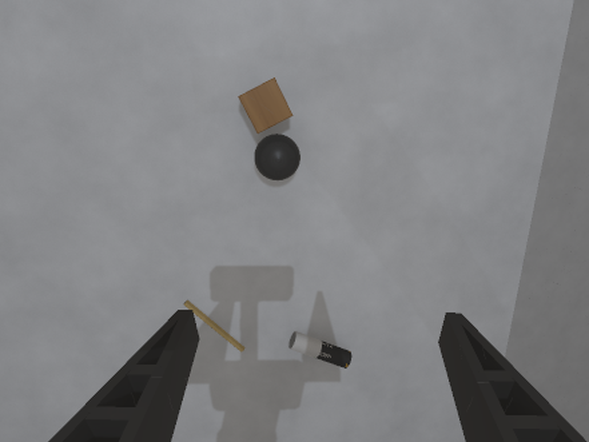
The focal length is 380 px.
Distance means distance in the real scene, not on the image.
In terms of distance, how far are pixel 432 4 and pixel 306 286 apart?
28.2 centimetres

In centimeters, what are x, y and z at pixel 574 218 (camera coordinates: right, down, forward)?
(83.7, -0.8, 112.2)

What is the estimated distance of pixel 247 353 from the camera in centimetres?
40.4

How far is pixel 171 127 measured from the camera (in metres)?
0.34

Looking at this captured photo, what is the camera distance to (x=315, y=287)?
1.281 feet

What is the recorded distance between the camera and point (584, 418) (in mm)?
1345

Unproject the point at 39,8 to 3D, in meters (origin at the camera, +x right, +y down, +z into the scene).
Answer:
(-0.198, -0.165, 0.302)

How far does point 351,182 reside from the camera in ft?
1.19

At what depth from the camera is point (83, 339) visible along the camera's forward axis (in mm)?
382

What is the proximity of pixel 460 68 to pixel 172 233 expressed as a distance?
11.97 inches

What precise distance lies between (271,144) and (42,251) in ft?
0.76

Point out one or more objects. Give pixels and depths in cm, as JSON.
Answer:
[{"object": "cube", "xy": [265, 106], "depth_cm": 30.6}, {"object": "battery", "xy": [319, 350], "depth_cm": 39.1}, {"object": "ball", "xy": [277, 156], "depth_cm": 31.1}]

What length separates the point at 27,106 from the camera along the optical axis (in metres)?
0.32

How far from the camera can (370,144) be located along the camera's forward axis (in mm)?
356

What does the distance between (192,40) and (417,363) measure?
1.300 ft
